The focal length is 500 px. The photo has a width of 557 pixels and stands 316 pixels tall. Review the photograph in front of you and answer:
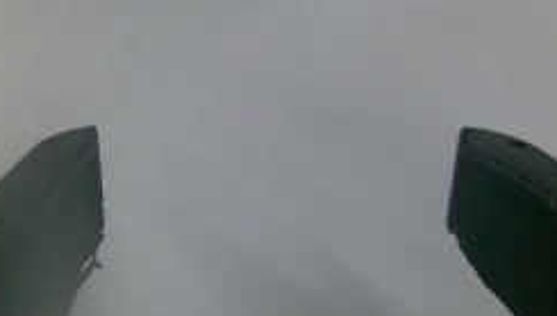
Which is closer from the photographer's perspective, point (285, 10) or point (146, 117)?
point (146, 117)

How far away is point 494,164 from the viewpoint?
3.39 inches

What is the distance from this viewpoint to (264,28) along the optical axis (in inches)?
7.90

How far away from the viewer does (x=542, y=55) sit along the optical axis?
0.630ft

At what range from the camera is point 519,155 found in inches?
3.41

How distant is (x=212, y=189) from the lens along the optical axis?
0.154 meters

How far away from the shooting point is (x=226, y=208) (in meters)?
0.150

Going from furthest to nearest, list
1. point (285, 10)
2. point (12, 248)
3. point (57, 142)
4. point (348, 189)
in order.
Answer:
point (285, 10), point (348, 189), point (57, 142), point (12, 248)

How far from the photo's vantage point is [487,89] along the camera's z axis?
0.181 meters

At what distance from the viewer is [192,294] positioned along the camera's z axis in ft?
0.441

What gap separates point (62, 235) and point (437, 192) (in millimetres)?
115

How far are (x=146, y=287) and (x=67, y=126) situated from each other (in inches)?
2.70

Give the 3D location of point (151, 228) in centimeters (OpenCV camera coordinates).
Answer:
(-3.8, 2.1, 14.6)

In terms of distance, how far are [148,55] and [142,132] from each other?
4.0 centimetres

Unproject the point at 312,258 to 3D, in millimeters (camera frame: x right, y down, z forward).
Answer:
(9, 28, 142)

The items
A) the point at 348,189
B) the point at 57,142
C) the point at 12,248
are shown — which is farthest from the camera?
the point at 348,189

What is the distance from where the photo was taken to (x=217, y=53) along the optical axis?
0.627 ft

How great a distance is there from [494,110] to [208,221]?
0.105 meters

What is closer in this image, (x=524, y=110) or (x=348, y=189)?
(x=348, y=189)

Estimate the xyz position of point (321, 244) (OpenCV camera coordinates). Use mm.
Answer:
(12, 24, 144)

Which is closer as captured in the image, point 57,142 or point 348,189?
point 57,142

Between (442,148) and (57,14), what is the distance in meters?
0.166

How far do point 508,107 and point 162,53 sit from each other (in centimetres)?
12.7
